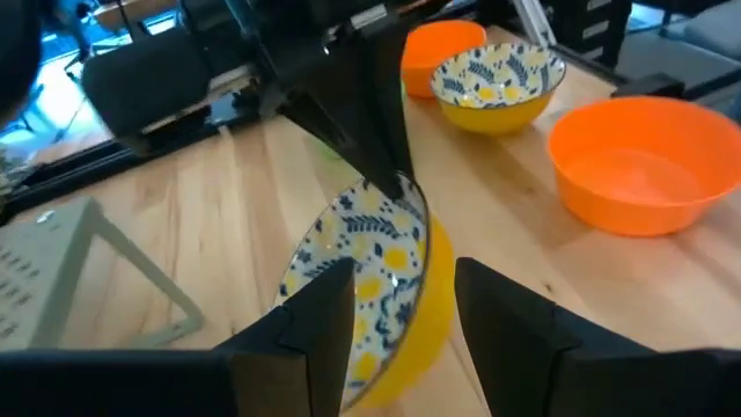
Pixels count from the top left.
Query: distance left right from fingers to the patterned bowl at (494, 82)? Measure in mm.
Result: right: 117
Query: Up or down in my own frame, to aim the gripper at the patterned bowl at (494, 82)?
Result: up
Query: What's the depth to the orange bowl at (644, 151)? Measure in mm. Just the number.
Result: 305
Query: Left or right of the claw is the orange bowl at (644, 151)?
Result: right
